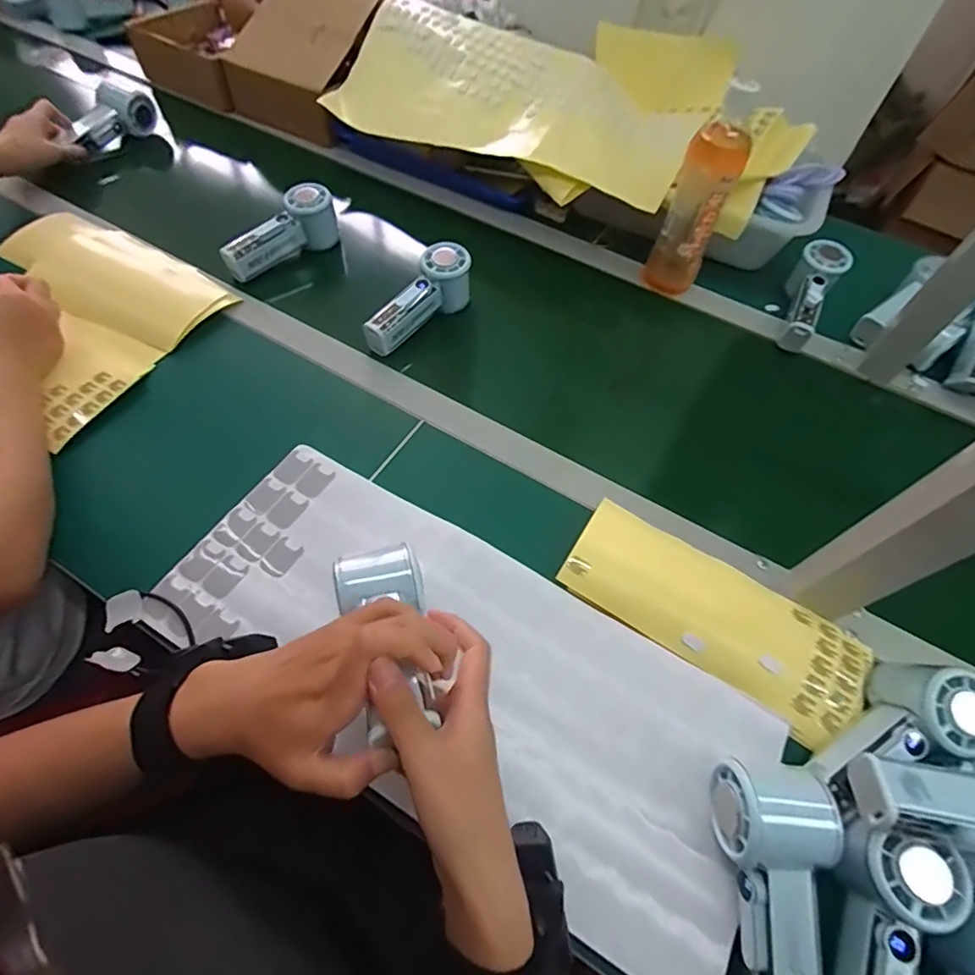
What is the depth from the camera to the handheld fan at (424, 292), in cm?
58.9
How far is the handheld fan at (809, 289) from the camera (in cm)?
63.9
